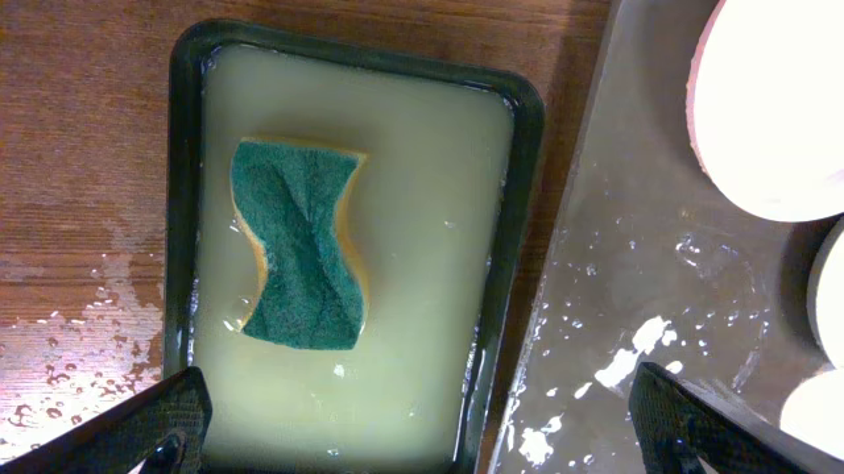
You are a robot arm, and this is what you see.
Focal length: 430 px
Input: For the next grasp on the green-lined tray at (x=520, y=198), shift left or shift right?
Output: right
